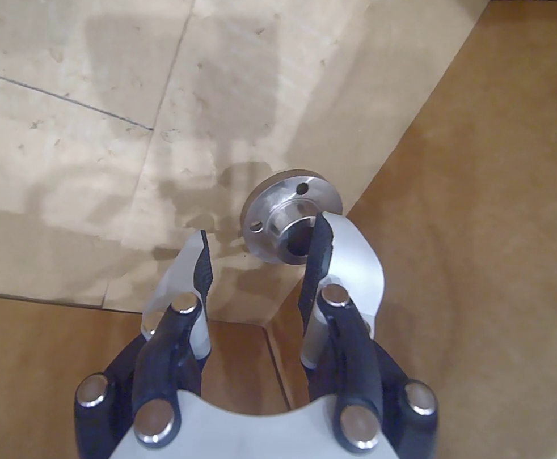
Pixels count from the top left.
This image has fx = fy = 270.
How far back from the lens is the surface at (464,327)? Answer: It's about 9.8 centimetres away.
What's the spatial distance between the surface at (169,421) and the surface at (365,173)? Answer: Roughly 13.9 centimetres in a straight line.
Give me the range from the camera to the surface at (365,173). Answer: Its depth is about 15.1 centimetres.
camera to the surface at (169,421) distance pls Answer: 5.4 centimetres.
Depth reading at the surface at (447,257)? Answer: Maybe 11.0 centimetres.
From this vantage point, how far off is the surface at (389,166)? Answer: Depth: 14.6 centimetres.
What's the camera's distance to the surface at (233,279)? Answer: It's about 17.1 centimetres away.
